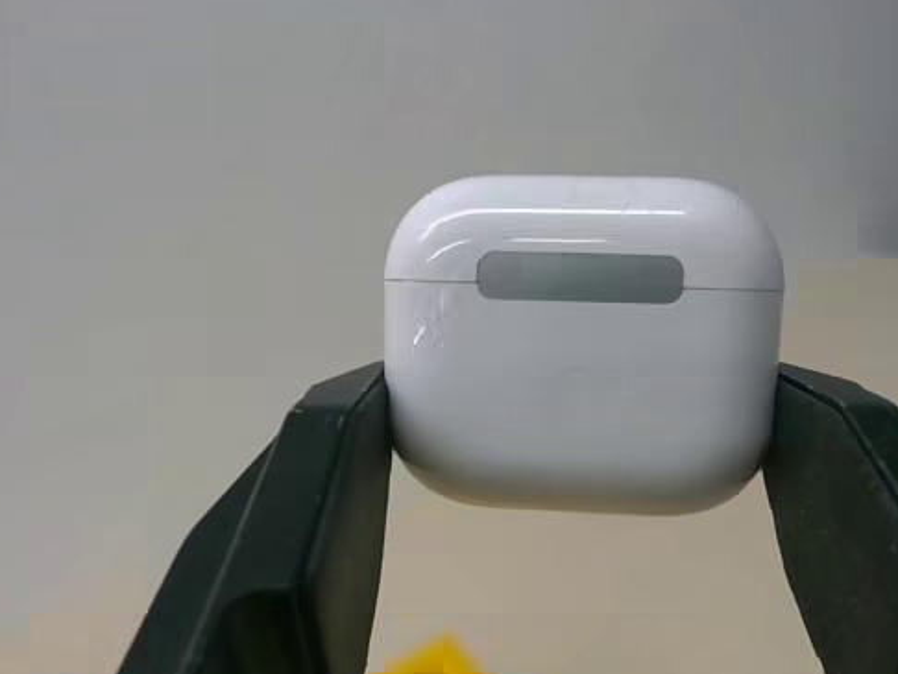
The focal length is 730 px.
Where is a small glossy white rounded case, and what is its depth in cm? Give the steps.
Pixel: (582, 324)
Opposite edges: (387, 345), (778, 345)
Apparent size = 778 - 387 = 391 px
Physical size: about 4.8 cm
Depth = focal length * physical size / apparent size = 730 * 4.8 / 391 = 9.0 cm
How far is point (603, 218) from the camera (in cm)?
8.8
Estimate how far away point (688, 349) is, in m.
0.087
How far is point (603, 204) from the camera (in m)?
0.089
